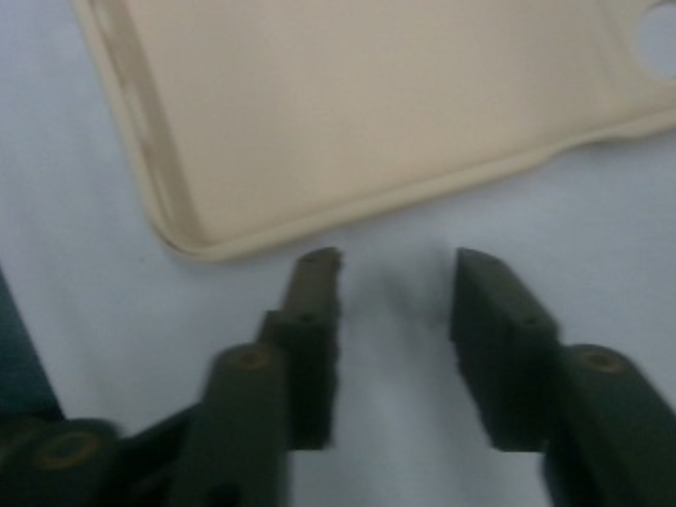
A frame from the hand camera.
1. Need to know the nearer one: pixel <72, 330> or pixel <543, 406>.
Pixel <543, 406>
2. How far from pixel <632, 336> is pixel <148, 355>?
127 mm
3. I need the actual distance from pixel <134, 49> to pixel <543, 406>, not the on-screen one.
120 mm
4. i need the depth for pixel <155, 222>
117 mm
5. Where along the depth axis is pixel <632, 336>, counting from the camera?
114 mm
